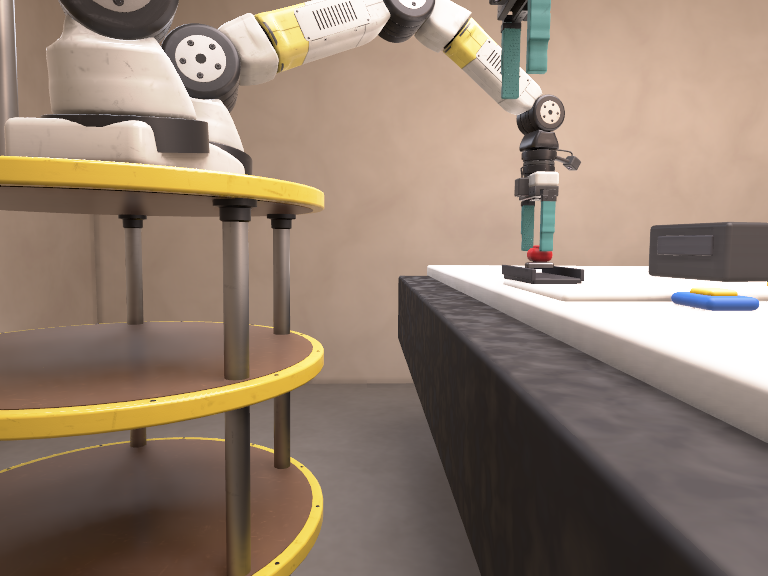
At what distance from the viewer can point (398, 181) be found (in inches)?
123.37

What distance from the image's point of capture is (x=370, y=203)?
3.14 m

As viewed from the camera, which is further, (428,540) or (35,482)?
(428,540)

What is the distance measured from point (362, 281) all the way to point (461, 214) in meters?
0.70

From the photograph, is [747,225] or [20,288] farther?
[20,288]

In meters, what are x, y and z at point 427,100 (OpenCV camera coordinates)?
(0.249, -1.073, 3.103)

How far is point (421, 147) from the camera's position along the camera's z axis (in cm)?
312.3

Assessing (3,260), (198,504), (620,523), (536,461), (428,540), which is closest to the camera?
(620,523)

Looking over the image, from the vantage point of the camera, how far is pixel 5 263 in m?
2.33

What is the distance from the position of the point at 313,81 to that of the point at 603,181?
1773 mm

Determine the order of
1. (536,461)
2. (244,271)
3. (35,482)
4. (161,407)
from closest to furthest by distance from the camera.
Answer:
(536,461)
(161,407)
(244,271)
(35,482)

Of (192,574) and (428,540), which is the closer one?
(192,574)

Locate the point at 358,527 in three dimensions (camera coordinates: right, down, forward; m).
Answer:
(-0.074, 0.699, 1.582)

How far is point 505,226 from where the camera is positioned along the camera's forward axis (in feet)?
10.42

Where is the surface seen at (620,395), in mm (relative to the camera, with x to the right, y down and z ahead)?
(195, 89, 447)

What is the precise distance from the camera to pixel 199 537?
70.4 centimetres

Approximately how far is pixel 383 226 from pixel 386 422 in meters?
1.17

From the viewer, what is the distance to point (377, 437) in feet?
7.62

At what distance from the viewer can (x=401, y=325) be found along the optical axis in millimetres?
1974

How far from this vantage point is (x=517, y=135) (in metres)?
3.14

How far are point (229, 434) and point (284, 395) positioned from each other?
303 millimetres

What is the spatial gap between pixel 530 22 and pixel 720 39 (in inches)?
127.24

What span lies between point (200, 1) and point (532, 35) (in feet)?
9.64
